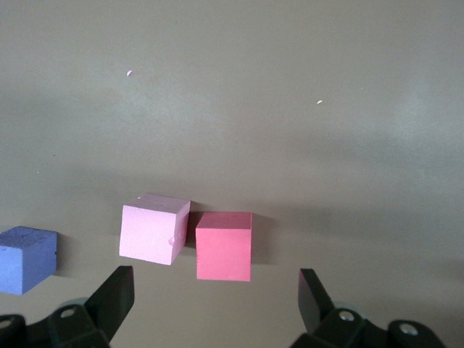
Relative to the blue block near (27, 249), is steering to the right a move away from or toward it?

Away from.

To bring the blue block near (27, 249) into the middle of the view after focusing on the deeper pink cube near (222, 232), should I tell the operator to pan right or left?

Left.

